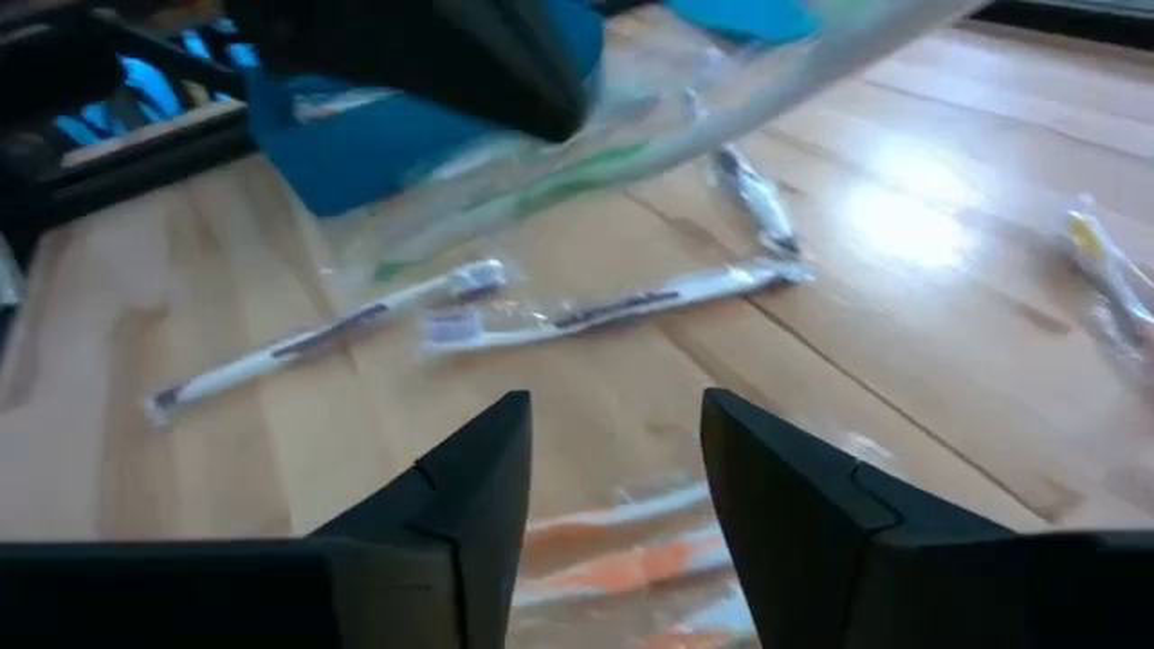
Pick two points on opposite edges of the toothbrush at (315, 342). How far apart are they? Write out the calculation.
Physical size ≈ 19.7 cm
Edges: (144, 413), (503, 266)
Apparent size = √((503 − 144)² + (413 − 266)²) = 388 px
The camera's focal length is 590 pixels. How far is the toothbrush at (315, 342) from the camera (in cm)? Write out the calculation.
Depth = focal length × physical size ÷ apparent size = 590 × 19.7 ÷ 388 = 30.0 cm
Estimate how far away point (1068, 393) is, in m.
0.217
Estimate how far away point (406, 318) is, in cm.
31.4
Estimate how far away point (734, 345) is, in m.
0.262
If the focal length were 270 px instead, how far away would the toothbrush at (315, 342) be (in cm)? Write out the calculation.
Depth = focal length × physical size ÷ apparent size = 270 × 19.7 ÷ 388 = 13.7 cm
